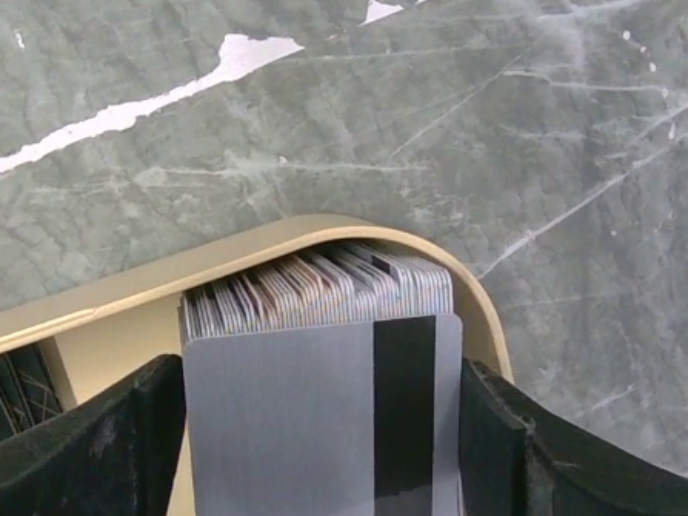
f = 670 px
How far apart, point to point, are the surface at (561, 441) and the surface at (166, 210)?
12.0 cm
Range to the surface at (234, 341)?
12.4 cm
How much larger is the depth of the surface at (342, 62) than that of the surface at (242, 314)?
4.9 cm
